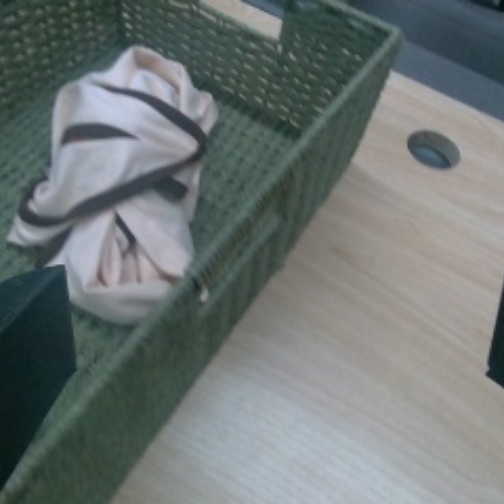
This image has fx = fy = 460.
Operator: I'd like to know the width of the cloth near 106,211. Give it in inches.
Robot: 3.8 in
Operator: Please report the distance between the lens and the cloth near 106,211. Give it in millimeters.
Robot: 278 mm
